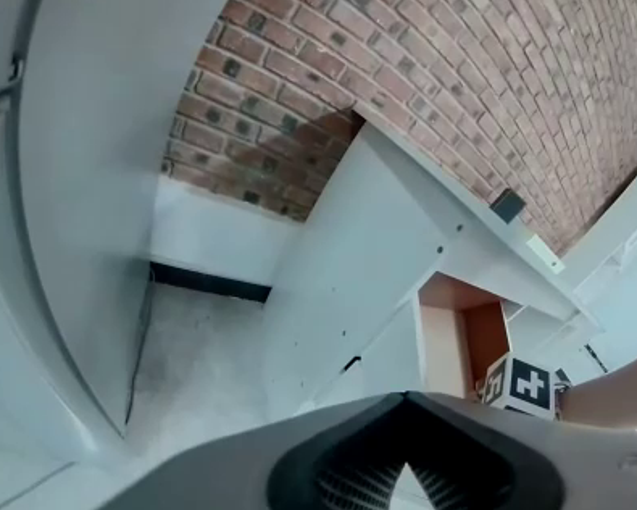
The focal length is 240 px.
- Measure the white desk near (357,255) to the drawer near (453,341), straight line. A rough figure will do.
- 28 cm
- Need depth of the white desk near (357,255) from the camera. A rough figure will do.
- 41 cm
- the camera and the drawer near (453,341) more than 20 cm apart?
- Yes
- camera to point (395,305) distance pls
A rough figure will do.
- 30 cm
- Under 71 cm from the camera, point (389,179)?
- Yes
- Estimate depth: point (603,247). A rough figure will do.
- 89 cm
